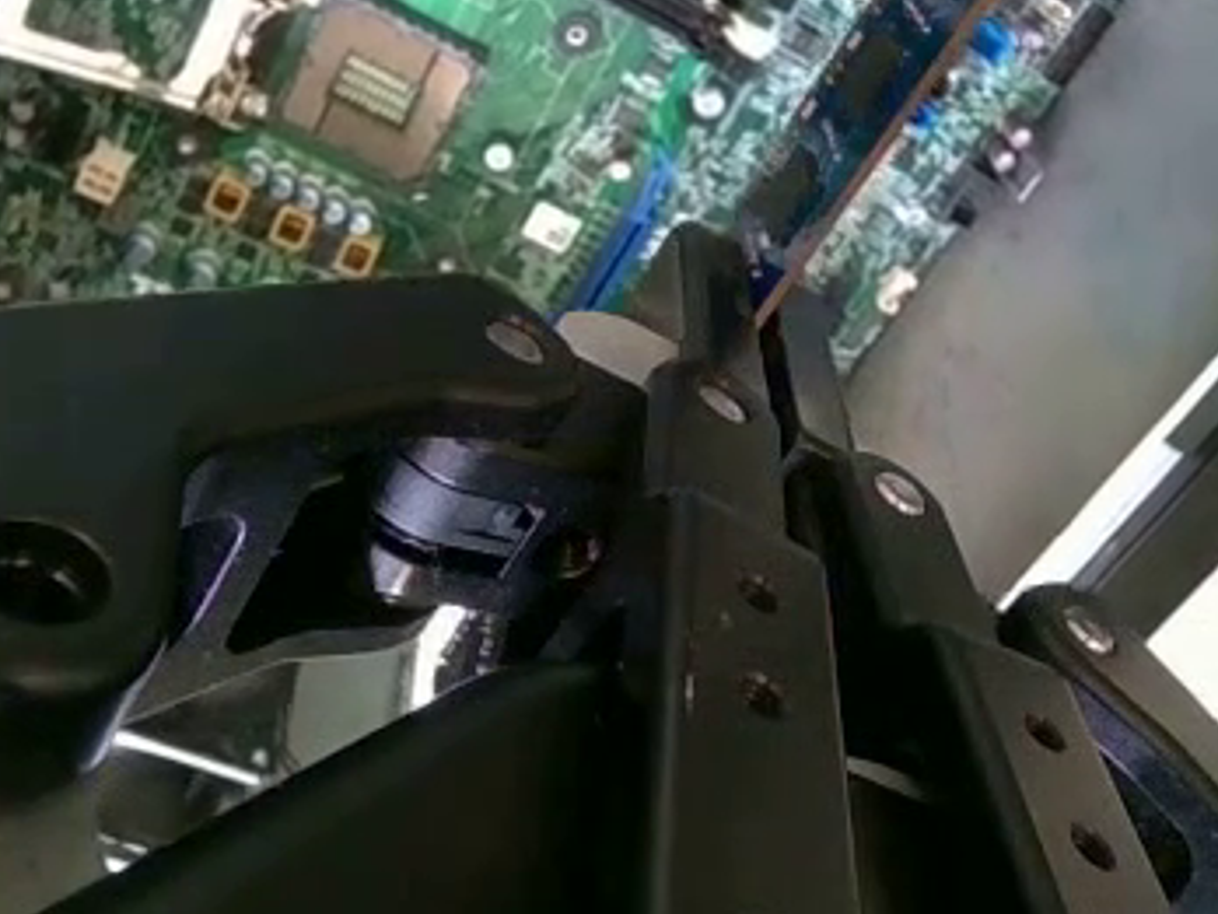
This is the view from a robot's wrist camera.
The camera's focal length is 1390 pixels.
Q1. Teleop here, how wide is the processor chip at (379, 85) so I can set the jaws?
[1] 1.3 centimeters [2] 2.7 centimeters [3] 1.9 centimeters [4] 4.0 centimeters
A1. [4] 4.0 centimeters

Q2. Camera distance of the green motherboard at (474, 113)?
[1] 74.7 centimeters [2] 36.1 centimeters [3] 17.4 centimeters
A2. [2] 36.1 centimeters

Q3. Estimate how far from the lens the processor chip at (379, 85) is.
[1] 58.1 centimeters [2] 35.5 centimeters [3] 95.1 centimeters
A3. [2] 35.5 centimeters

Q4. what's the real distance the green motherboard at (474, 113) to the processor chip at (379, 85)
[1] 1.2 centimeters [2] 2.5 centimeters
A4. [2] 2.5 centimeters

